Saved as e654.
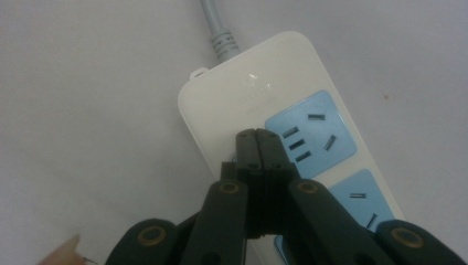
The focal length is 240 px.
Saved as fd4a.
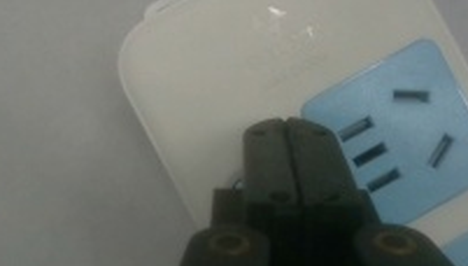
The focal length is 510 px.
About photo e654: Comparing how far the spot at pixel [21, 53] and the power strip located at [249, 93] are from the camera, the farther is the spot at pixel [21, 53].
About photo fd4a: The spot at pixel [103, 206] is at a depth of 5.5 inches.
